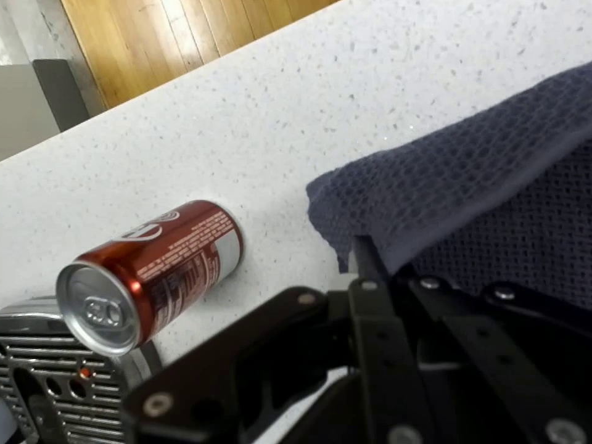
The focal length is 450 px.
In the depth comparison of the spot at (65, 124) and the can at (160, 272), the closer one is the can at (160, 272).
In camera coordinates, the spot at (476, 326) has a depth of 3.9 inches.
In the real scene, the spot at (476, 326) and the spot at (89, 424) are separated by 15.1 inches, point to point.
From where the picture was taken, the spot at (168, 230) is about 10.1 inches away.
